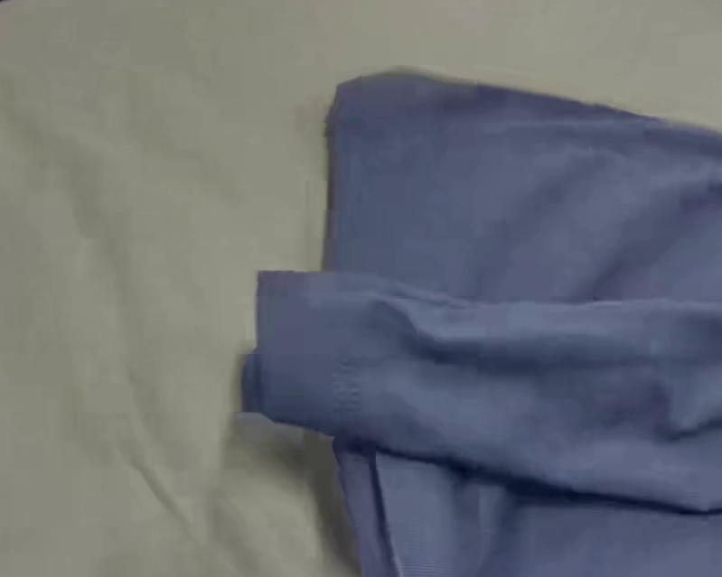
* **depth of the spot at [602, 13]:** 42.8 cm.
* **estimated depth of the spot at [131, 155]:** 25.1 cm.
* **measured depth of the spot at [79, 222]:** 22.3 cm.
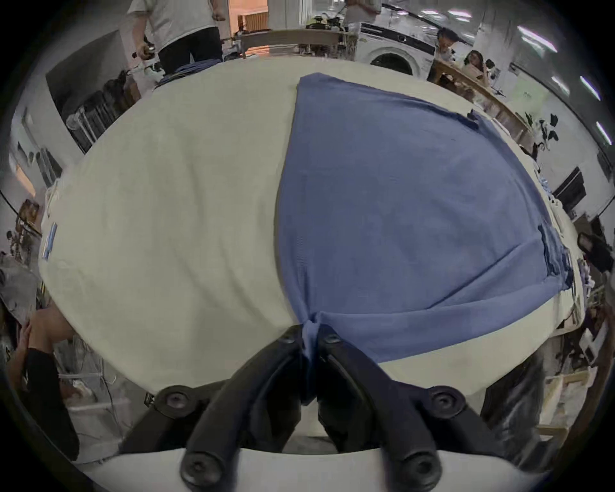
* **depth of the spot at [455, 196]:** 19.4 cm.
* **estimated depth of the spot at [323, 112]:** 22.2 cm.
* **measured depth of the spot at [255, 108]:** 21.8 cm.
